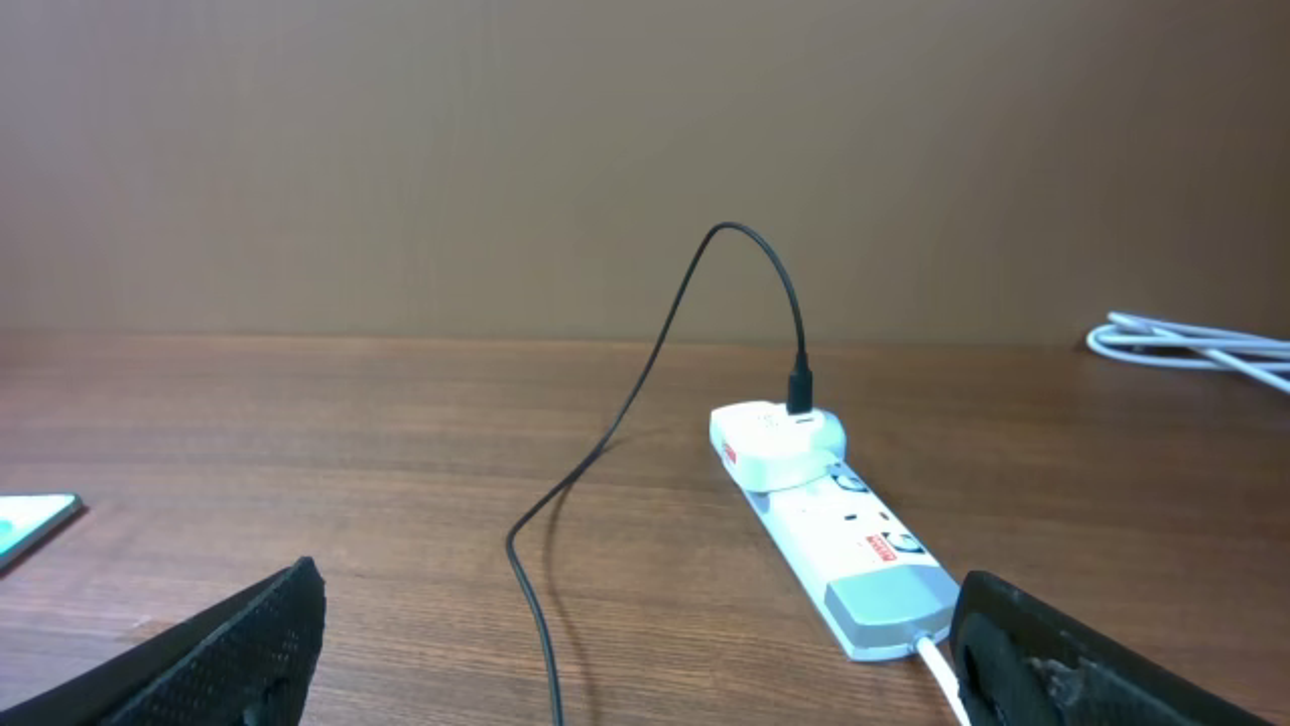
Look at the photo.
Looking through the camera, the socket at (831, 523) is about 34.5 centimetres away.
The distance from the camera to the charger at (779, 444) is 36.6 centimetres.
